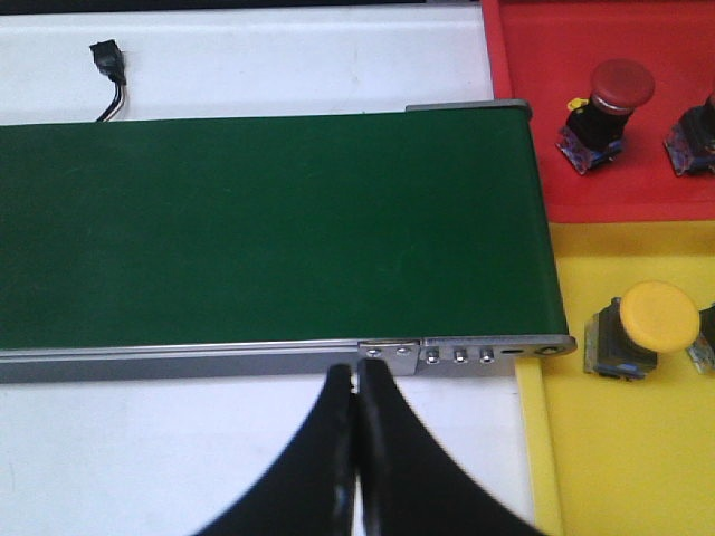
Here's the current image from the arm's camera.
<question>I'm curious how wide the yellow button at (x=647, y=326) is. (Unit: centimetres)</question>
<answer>Around 4cm</answer>
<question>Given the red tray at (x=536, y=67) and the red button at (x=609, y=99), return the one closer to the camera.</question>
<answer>The red button</answer>
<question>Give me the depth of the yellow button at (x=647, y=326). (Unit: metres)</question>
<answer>Around 0.28m</answer>
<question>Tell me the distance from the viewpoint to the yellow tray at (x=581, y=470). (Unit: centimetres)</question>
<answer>Around 32cm</answer>
